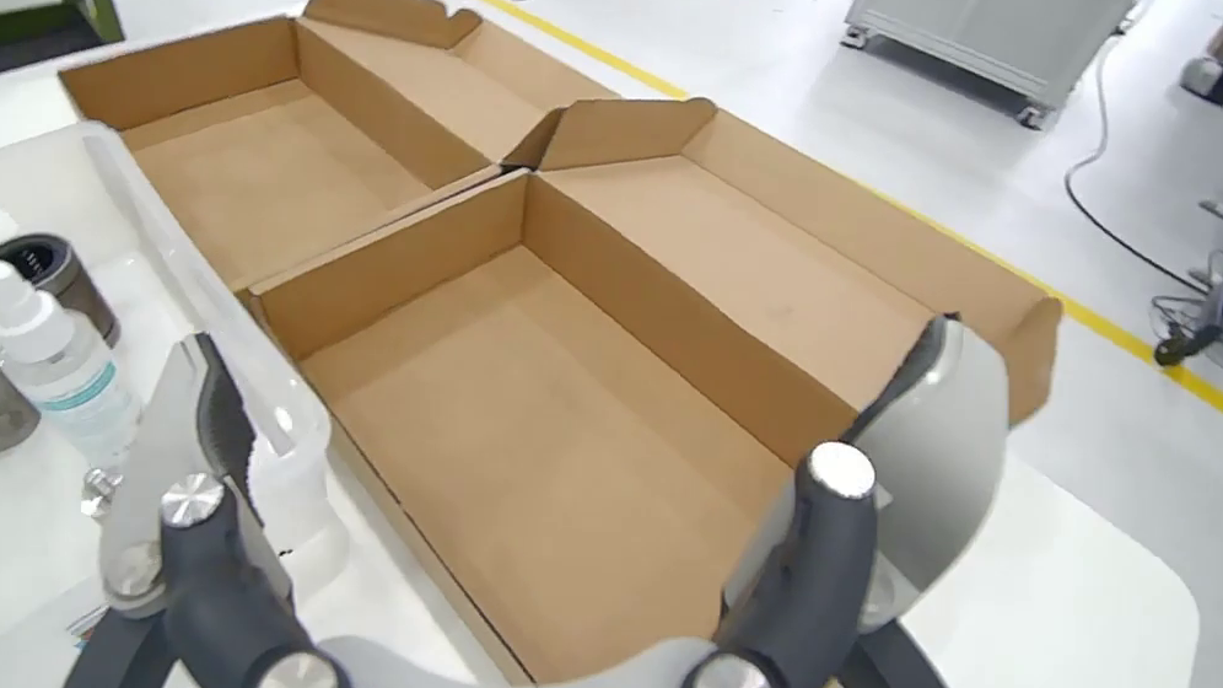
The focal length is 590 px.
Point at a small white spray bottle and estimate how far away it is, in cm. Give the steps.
Position in the image: (57, 359)
Edges: (20, 388), (90, 323)
Apparent span = sqrt((90 - 20)^2 + (388 - 323)^2) = 96 px
Actual span: about 4.0 cm
Depth = focal length * actual span / apparent span = 590 * 4.0 / 96 = 24.6 cm
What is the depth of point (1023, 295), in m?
0.420
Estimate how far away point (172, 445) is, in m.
0.090
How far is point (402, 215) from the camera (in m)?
0.379
